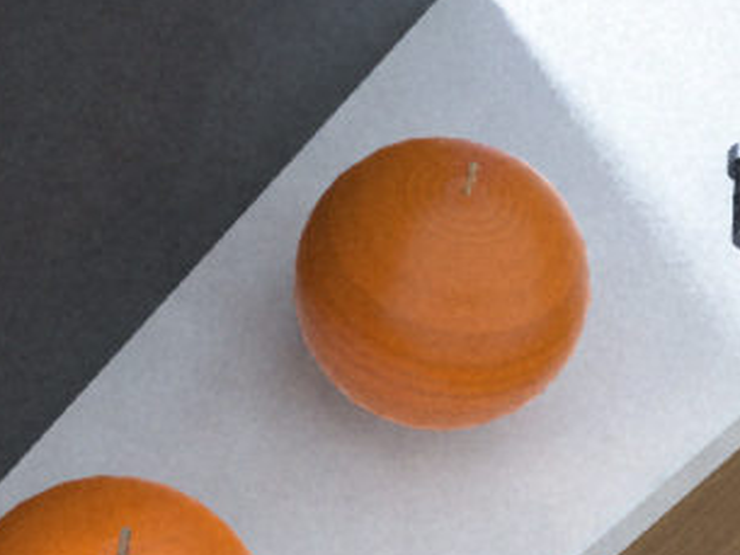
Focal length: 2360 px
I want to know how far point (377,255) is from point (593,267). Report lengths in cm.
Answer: 11.5 cm
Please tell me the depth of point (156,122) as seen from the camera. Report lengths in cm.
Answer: 58.5 cm
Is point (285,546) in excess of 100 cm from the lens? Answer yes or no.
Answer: no
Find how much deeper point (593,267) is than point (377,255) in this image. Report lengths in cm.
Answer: 9.6 cm
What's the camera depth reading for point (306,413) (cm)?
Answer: 64.7 cm
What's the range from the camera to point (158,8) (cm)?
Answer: 54.8 cm
